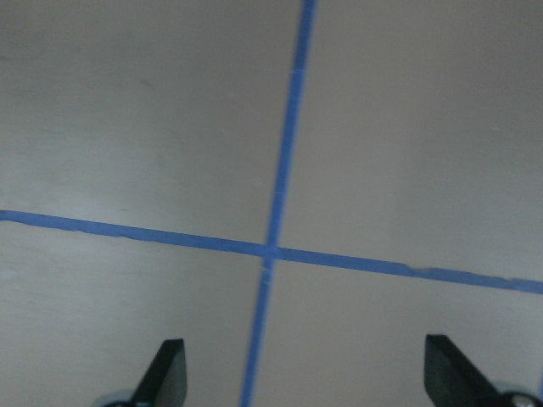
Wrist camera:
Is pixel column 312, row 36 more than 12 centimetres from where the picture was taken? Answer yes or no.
Yes
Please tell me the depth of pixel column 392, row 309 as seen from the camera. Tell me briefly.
Along the camera's viewing axis, pixel column 392, row 309 is 31.4 centimetres out.
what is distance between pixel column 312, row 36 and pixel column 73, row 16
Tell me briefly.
The estimated distance from pixel column 73, row 16 to pixel column 312, row 36 is 17.2 centimetres.
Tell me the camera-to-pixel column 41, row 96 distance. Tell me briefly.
The estimated depth of pixel column 41, row 96 from the camera is 29.1 centimetres.
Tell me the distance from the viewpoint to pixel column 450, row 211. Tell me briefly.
The z-distance from the camera to pixel column 450, row 211 is 30.0 centimetres.
